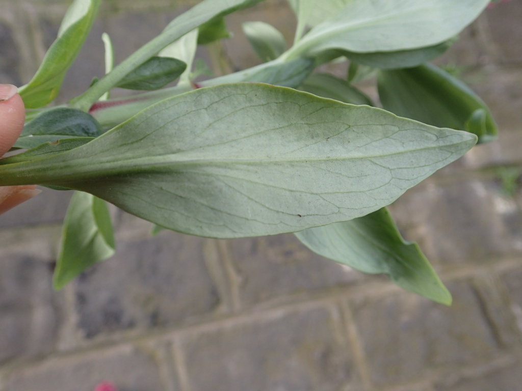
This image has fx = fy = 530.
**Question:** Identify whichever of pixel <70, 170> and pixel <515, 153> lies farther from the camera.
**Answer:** Pixel <515, 153>

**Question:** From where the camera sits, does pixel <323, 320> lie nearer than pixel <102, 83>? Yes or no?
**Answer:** No

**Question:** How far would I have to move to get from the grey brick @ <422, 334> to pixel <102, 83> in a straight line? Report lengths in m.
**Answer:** Roughly 0.627 meters

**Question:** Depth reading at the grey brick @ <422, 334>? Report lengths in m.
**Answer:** Roughly 0.765 meters

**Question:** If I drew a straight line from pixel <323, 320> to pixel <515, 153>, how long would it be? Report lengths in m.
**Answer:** Roughly 0.411 meters

